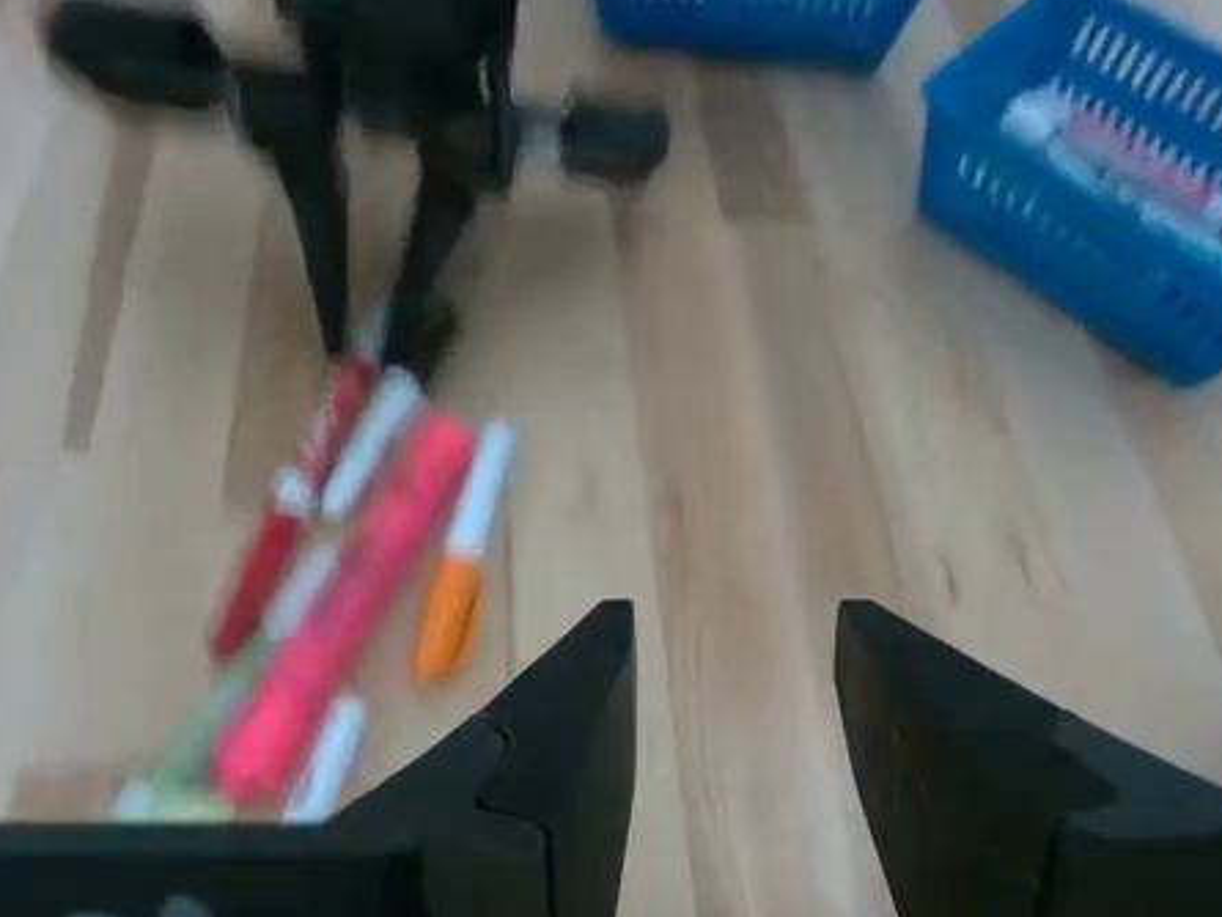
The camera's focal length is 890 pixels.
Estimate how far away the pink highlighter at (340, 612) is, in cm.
24.7
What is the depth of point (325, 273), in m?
0.286
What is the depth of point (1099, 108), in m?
0.370
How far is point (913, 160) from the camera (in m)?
0.377
